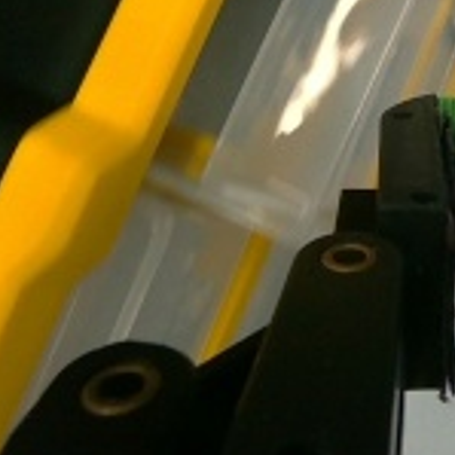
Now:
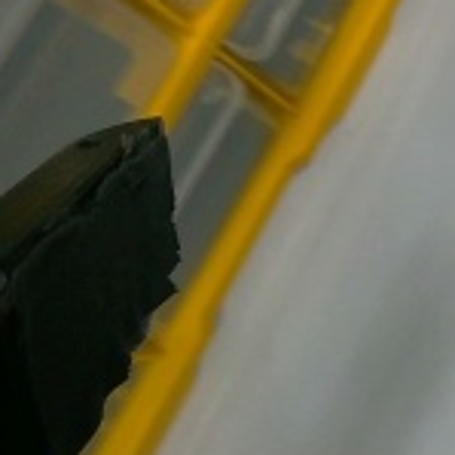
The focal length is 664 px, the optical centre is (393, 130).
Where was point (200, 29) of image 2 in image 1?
hidden
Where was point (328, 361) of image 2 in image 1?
[437, 417]
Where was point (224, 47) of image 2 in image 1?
hidden
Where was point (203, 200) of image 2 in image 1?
hidden
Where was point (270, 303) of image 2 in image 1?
hidden
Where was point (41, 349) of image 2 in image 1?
on the gripper
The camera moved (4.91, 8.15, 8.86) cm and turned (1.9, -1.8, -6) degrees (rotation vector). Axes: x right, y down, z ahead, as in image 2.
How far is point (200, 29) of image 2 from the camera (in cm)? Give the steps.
In image 1: hidden, so can't triangulate
Depth ≈ 21.4 cm
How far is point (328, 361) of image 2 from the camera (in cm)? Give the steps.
In image 1: (437, 417)
Lens distortion: small
Corrected for the turn = (437, 417) rotated by (-1.9, 1.8, 6) degrees = (427, 448)
Disparity in x = 427 - 328 = 99 px
Pixels from centre = 427 - 393 = 34 px
Depth = (focal length * move right - pixels from centre * move ahead) / disparity = (664 * 4.91 - 34 * 8.86) / 99 = (3260.24 - 301.24) / 99 = 2959 / 99 = 29.9 cm
